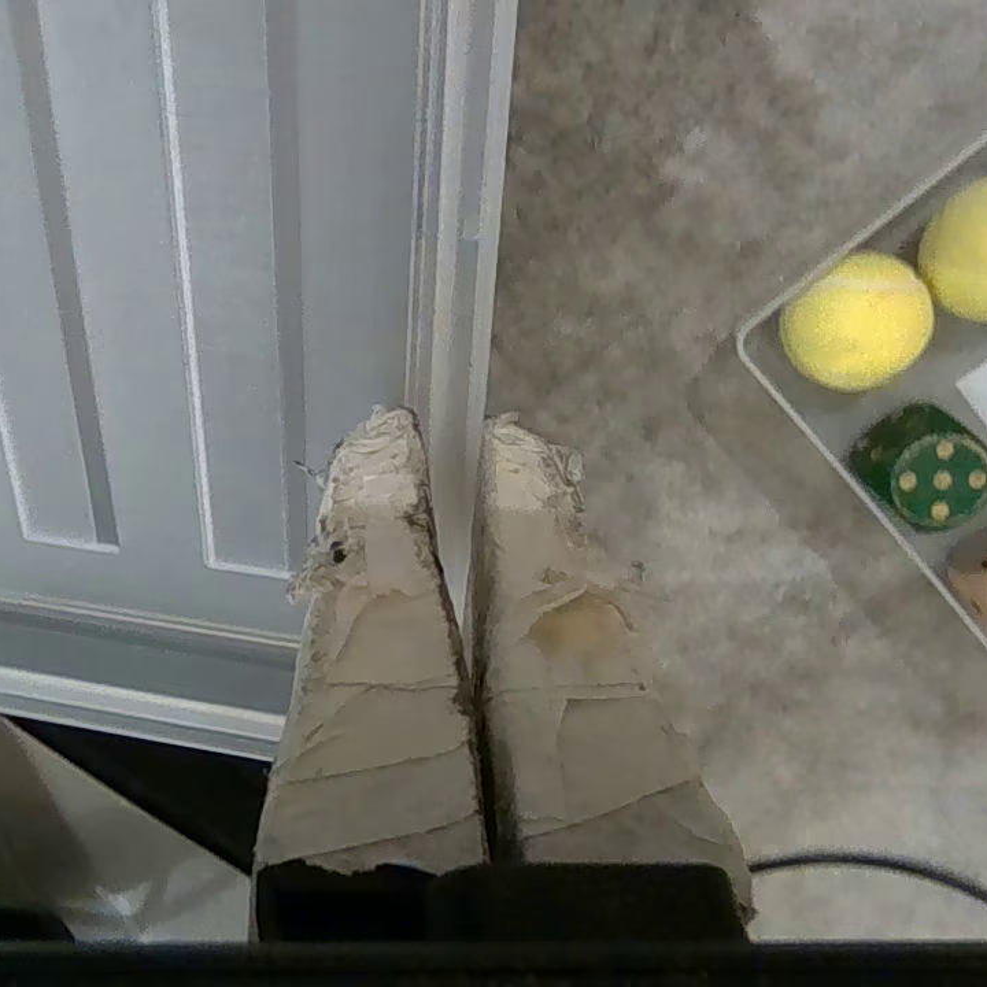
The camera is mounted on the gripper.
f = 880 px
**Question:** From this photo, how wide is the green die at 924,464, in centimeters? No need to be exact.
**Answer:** 6 cm

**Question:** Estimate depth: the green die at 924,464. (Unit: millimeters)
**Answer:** 420 mm

